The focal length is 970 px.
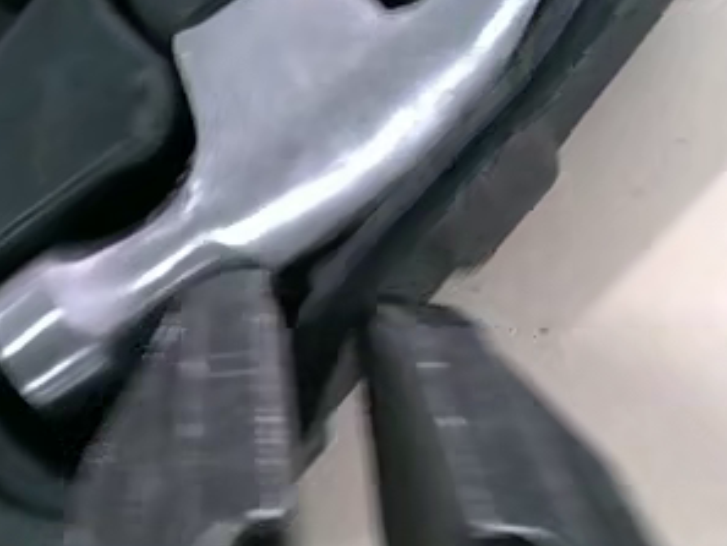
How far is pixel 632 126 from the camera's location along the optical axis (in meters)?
0.137

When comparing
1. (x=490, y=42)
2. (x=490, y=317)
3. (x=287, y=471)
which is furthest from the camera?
(x=490, y=317)

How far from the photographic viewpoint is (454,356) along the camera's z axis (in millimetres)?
90

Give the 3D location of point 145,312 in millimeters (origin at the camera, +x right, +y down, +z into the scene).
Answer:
(-26, 5, 114)

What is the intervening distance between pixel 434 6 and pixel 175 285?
0.140 ft

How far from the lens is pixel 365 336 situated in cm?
10.5

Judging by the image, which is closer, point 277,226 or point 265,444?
point 265,444

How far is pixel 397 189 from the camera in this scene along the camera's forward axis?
0.106m

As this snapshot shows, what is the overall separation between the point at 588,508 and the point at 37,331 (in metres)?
0.074

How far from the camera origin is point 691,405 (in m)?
0.125

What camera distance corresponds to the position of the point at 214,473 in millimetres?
67

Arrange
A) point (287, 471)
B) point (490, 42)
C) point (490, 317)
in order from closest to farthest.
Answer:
point (287, 471) → point (490, 42) → point (490, 317)

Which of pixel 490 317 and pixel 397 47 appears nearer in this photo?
pixel 397 47

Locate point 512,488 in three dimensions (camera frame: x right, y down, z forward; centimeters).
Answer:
(1.0, 1.5, 6.9)

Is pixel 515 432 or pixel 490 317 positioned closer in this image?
pixel 515 432

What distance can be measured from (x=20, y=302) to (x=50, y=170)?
18 millimetres

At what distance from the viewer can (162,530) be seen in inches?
2.51

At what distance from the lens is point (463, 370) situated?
8.6 centimetres

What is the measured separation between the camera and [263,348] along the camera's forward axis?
8.9cm

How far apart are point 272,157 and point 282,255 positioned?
0.037 feet

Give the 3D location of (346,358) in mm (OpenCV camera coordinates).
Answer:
(-2, 10, 112)

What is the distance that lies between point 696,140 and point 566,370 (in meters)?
0.035
